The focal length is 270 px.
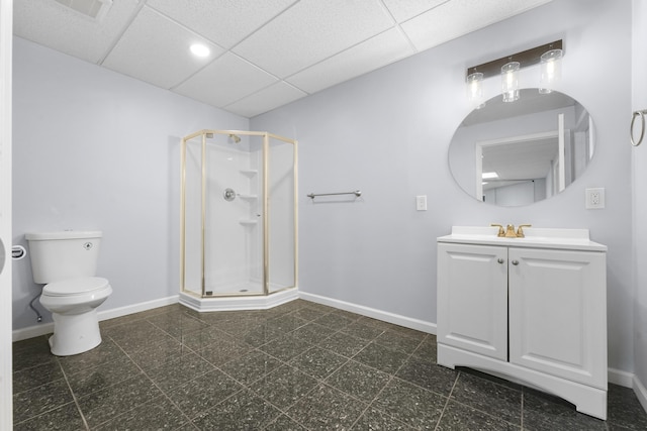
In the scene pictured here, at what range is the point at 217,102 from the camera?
3.19m

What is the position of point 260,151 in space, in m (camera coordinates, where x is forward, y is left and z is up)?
(3.29, 0.76, 0.77)

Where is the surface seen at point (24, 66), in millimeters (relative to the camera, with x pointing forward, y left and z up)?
(2076, 2270, 1137)

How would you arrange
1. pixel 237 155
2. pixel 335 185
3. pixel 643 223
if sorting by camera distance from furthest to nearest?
pixel 237 155
pixel 335 185
pixel 643 223

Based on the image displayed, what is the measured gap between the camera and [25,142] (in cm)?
208

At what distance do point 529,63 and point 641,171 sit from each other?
0.90 metres

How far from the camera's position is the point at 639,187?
1.44 meters

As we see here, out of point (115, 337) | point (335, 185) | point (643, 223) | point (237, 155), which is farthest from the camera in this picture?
point (237, 155)

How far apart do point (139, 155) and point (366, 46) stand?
2331 mm

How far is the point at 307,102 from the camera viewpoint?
3.03m

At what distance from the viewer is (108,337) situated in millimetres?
2078

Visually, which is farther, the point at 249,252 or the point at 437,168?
the point at 249,252

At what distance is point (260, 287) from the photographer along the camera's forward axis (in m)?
2.93

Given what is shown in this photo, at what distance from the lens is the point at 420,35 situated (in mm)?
2027

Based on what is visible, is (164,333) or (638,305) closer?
(638,305)

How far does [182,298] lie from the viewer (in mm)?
2879

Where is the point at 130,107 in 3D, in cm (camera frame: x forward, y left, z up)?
(262, 185, 104)

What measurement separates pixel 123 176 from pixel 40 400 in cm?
183

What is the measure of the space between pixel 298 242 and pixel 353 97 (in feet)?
5.36

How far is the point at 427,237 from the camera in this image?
7.21 feet

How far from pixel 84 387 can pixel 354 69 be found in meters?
2.94

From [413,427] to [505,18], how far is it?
8.25ft

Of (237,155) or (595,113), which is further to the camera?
(237,155)
